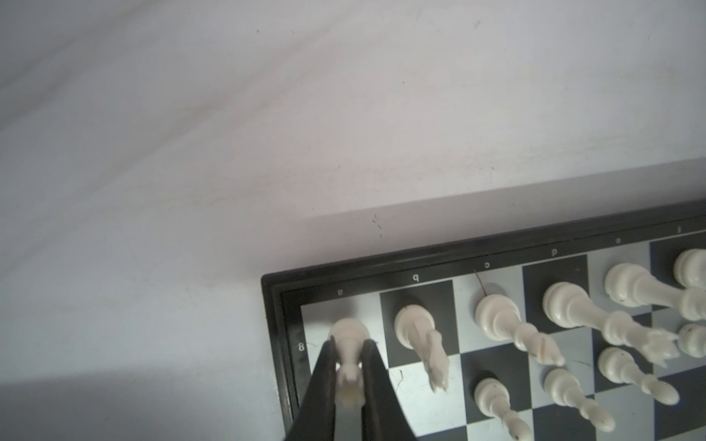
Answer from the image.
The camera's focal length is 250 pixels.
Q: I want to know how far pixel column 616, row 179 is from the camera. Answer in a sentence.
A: From the lens, pixel column 616, row 179 is about 145 millimetres away.
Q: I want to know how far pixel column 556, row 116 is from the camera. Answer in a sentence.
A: From the lens, pixel column 556, row 116 is about 139 millimetres away.
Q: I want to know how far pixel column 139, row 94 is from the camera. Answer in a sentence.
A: From the lens, pixel column 139, row 94 is about 117 millimetres away.
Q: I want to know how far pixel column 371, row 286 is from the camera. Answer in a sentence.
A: From the lens, pixel column 371, row 286 is about 113 millimetres away.
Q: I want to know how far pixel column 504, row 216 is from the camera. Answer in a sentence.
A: From the lens, pixel column 504, row 216 is about 140 millimetres away.
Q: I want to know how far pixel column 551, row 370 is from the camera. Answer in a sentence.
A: From the lens, pixel column 551, row 370 is about 126 millimetres away.
